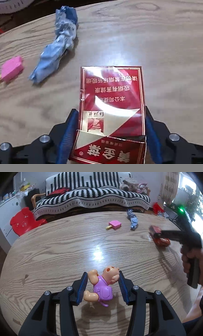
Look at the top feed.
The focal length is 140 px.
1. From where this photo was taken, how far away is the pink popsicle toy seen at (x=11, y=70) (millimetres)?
181 millimetres
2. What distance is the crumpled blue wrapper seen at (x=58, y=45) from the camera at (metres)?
0.169 metres
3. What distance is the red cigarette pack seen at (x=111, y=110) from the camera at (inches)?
4.3 inches
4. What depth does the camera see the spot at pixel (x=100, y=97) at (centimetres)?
11.4 centimetres
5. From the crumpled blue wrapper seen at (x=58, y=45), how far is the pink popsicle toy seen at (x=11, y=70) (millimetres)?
88 millimetres
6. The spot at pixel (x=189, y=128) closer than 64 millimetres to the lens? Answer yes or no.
no
